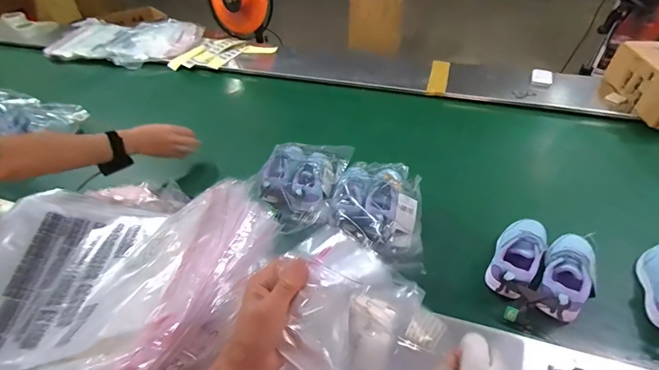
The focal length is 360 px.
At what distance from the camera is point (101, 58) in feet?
4.313

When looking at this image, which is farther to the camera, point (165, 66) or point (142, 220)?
point (165, 66)

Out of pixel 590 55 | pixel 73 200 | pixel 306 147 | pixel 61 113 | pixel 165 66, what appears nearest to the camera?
pixel 73 200

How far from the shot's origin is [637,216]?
0.907m

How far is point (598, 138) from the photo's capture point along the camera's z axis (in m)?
1.000

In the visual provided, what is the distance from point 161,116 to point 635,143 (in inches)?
59.59

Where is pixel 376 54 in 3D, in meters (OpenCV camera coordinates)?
(0.312, -0.869, 2.387)

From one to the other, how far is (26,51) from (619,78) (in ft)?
6.937

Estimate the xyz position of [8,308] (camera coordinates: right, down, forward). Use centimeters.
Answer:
(-43.9, 16.9, 49.0)

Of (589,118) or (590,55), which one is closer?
(589,118)

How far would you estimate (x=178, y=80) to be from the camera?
1.302m

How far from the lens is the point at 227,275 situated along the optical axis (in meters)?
0.424

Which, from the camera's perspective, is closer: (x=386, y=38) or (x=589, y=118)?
(x=589, y=118)

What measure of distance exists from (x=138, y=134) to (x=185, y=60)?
627mm

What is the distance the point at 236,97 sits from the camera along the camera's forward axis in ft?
4.665

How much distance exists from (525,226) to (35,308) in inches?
31.59

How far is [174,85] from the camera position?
1.306 meters

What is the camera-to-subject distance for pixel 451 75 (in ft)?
3.852

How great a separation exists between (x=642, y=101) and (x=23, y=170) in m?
1.482

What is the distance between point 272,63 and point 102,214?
3.193 feet

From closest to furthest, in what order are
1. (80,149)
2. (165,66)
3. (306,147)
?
(80,149), (306,147), (165,66)

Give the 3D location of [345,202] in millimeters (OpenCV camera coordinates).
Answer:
(32, 36, 716)

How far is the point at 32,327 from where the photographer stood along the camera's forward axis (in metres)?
0.470
